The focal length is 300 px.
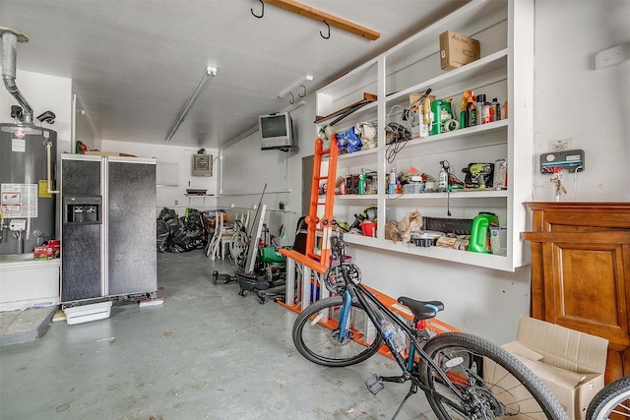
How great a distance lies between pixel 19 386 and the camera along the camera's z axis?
6.84 ft

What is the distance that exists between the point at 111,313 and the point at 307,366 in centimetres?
255

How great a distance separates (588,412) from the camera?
4.31ft

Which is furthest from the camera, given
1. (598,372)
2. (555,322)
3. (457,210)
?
(457,210)

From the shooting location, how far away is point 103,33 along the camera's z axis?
2.84 meters

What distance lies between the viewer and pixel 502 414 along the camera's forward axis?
56.6 inches

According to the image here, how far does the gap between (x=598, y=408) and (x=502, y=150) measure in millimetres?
1618

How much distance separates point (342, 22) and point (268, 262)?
11.0 ft

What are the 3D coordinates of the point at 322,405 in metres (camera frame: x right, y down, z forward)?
(0.05, 1.27, 1.93)

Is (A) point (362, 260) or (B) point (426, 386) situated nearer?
(B) point (426, 386)

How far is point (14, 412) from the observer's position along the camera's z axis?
1.83 meters

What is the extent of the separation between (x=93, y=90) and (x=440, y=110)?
4769mm

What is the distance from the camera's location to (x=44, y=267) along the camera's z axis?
3.35 meters

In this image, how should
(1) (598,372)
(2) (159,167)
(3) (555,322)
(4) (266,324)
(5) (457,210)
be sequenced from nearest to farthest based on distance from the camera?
(1) (598,372)
(3) (555,322)
(5) (457,210)
(4) (266,324)
(2) (159,167)

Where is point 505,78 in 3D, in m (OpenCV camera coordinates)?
(1.41, -0.98, 2.20)

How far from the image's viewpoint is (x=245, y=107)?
17.0ft

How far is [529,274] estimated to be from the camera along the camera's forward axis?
207 centimetres

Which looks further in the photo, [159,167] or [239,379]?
[159,167]

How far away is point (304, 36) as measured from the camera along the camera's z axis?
2.87 meters

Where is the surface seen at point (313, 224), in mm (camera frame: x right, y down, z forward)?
(-17, 171, 3447)

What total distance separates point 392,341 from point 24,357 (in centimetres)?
297

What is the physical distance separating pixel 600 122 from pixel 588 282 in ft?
3.11

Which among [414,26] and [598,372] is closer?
[598,372]
